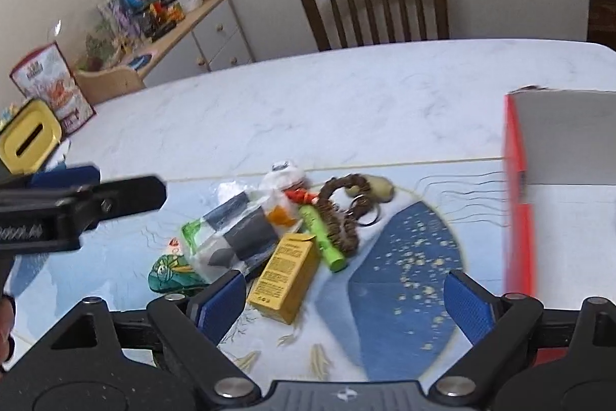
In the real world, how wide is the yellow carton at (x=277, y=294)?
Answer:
0.041 meters
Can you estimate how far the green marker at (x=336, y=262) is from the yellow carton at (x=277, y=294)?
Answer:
0.061 meters
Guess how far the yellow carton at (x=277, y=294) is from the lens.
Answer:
0.300 meters
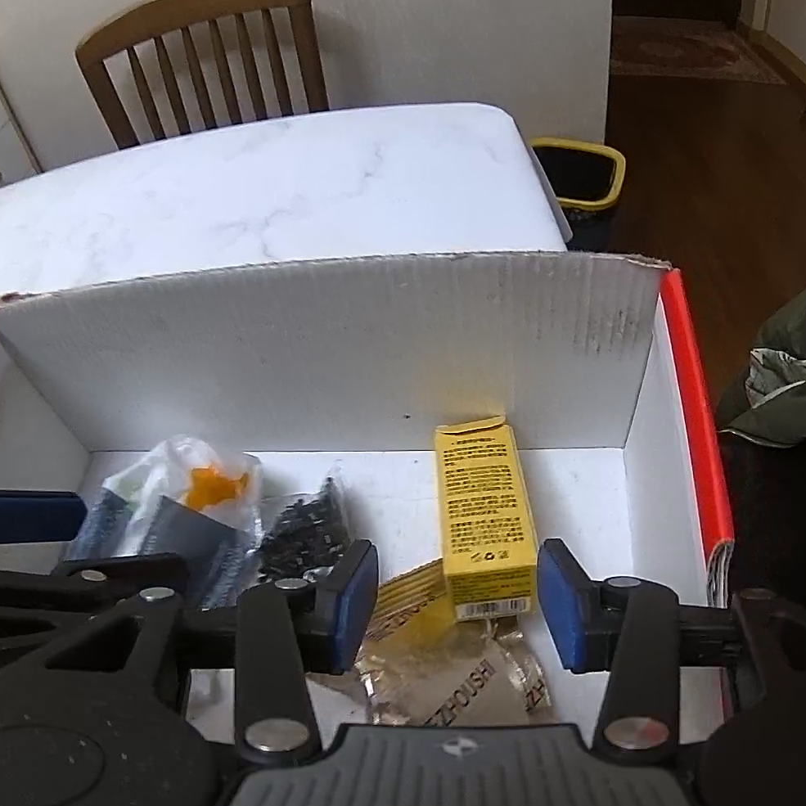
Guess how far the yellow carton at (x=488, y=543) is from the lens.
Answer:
0.199 meters
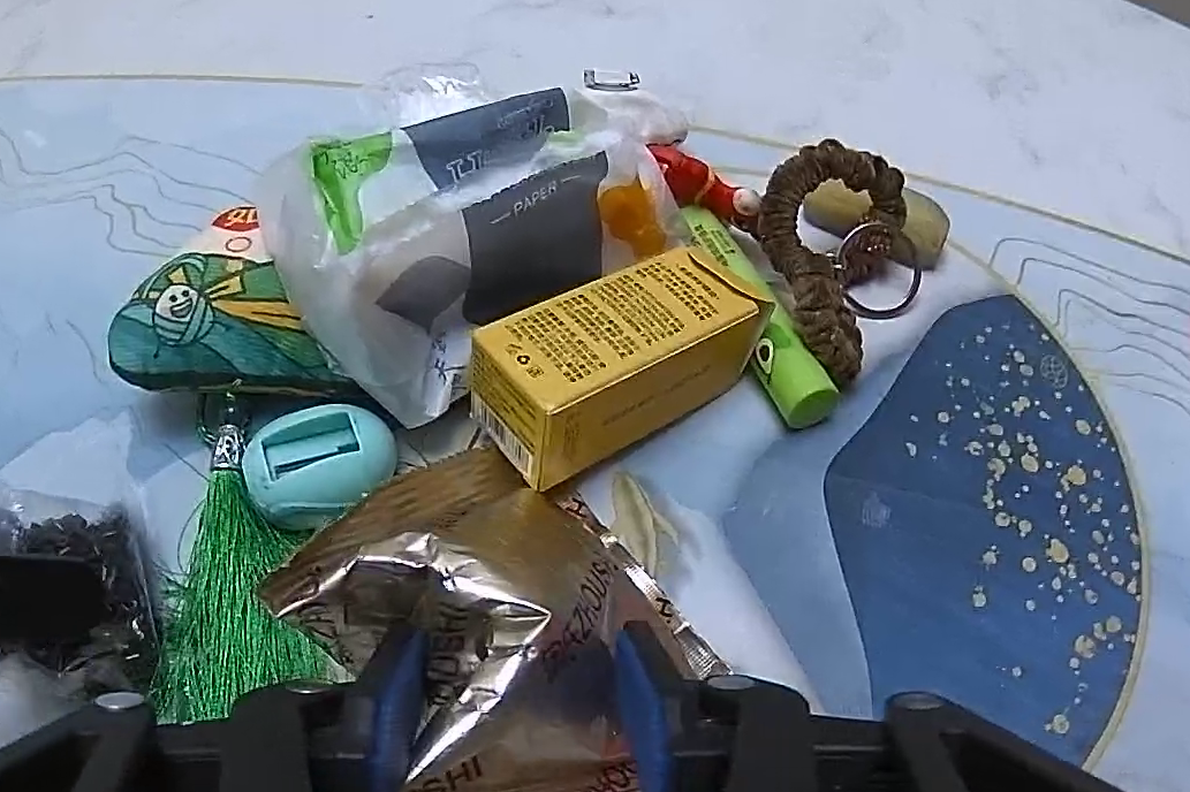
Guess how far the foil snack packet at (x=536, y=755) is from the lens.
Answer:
0.128 meters
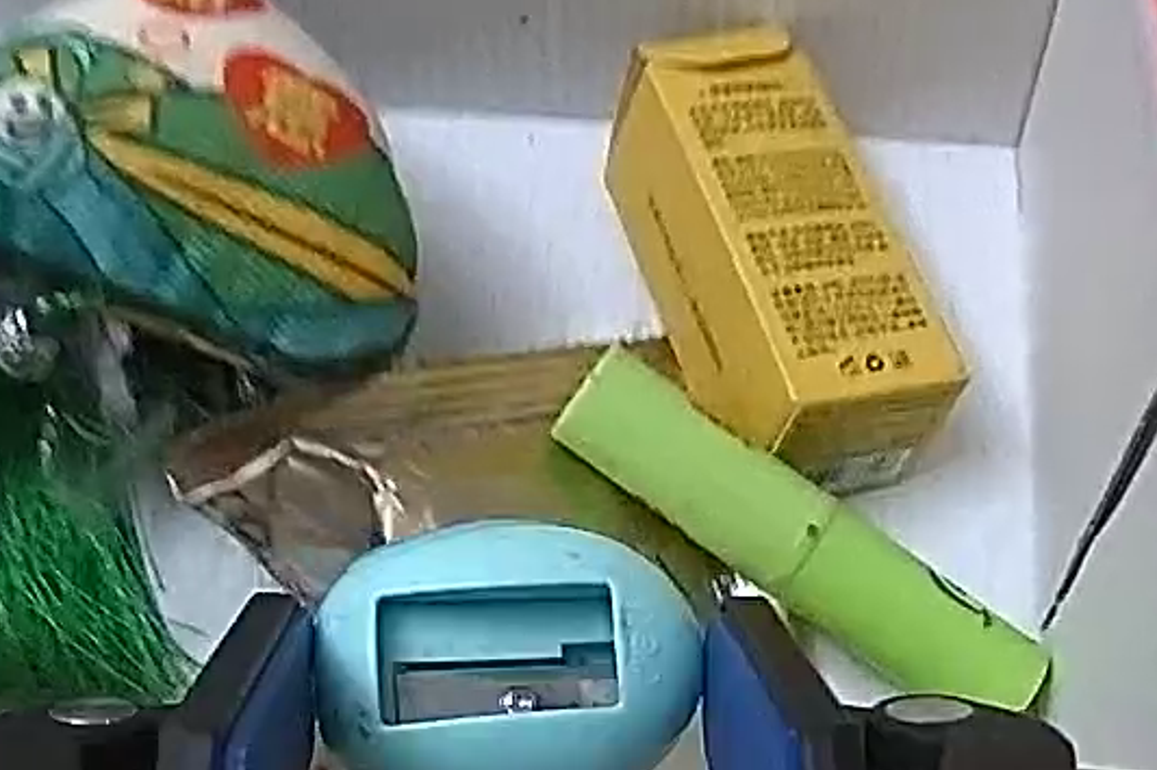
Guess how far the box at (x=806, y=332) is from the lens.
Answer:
0.238 meters
